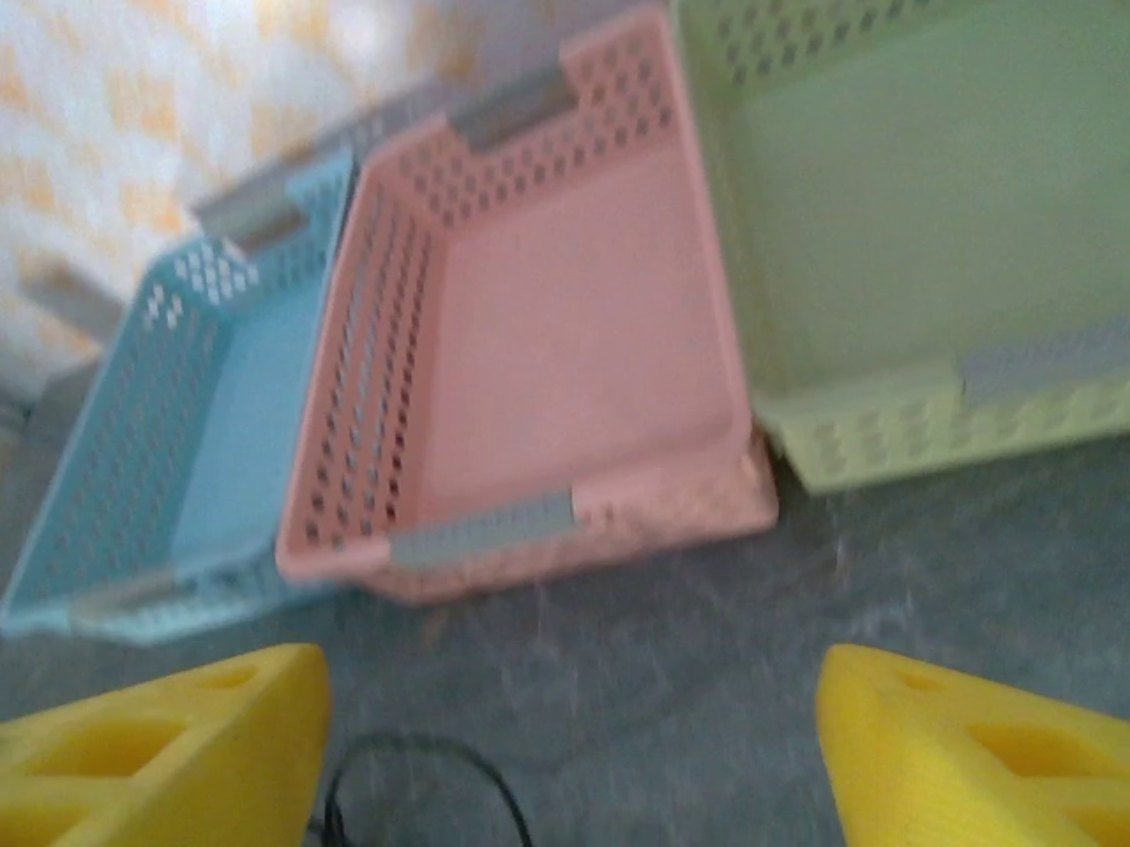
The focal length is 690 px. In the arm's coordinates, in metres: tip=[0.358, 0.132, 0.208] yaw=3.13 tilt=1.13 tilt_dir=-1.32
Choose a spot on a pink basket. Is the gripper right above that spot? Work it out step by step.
Pink basket: at (527, 406)
Where the gripper would land: (840, 805)
Gap right in the picture ≈ -0.123 m
Gap up in the picture ≈ 0.199 m
Picture right, in the arm's axes = (cos(yaw), sin(yaw)) = (cos(3.13), sin(3.13)) = (-1.000, 0.012)
Picture up, in the arm's axes = (-sin(yaw), cos(yaw)) = (-0.012, -1.000)
Move = gap right × picture right + gap up × picture up = -0.123 × (-1.000, 0.012) + 0.199 × (-0.012, -1.000) = (0.121, -0.200) m
New position = tip + move = (0.358, 0.132) + (0.121, -0.200) = (0.479, -0.068) m
Distance to move = √(0.121² + (-0.200)²) = 0.234 m
Lined up (within 0.02 m)? 0.234 ≥ 0.02, so no
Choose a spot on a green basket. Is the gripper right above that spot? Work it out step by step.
Green basket: at (920, 157)
Where the gripper would land: (840, 805)
Gap right in the picture ≈ 0.101 m
Gap up in the picture ≈ 0.279 m
Picture right, in the arm's axes = (cos(yaw), sin(yaw)) = (cos(3.13), sin(3.13)) = (-1.000, 0.012)
Picture up, in the arm's axes = (-sin(yaw), cos(yaw)) = (-0.012, -1.000)
Move = gap right × picture right + gap up × picture up = 0.101 × (-1.000, 0.012) + 0.279 × (-0.012, -1.000) = (-0.104, -0.278) m
New position = tip + move = (0.358, 0.132) + (-0.104, -0.278) = (0.254, -0.146) m
Distance to move = √((-0.104)² + (-0.278)²) = 0.297 m
Lined up (within 0.02 m)? 0.297 ≥ 0.02, so no
